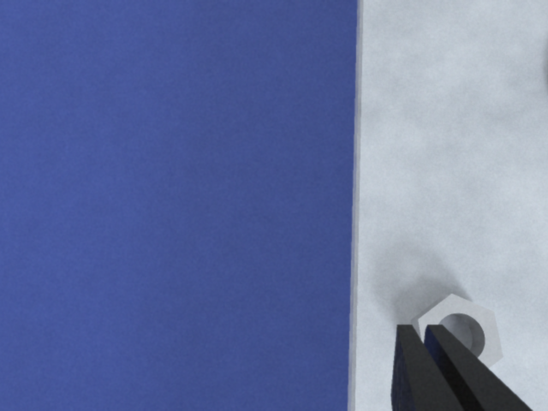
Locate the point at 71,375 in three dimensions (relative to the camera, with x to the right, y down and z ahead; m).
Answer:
(-0.377, 0.317, 0.916)

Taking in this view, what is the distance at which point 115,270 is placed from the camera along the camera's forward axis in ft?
3.144

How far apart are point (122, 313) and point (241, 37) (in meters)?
0.626

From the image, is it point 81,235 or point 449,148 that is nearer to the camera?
point 449,148

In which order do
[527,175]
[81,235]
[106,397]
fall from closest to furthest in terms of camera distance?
[527,175]
[106,397]
[81,235]

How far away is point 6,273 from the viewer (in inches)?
38.35

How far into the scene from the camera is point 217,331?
0.914m

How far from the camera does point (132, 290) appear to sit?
0.946m

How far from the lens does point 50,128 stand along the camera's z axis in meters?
1.046

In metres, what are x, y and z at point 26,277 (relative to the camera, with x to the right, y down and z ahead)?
(-0.486, 0.142, 0.969)

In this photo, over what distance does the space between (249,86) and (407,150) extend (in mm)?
781

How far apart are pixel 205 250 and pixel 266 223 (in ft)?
0.428

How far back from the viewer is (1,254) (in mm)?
985

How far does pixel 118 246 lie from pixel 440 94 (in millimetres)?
798

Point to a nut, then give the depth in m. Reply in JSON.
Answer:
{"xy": [474, 320], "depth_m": 0.250}

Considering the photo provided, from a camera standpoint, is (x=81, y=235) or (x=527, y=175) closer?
(x=527, y=175)

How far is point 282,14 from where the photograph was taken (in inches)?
42.08

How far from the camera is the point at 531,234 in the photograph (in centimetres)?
27.6
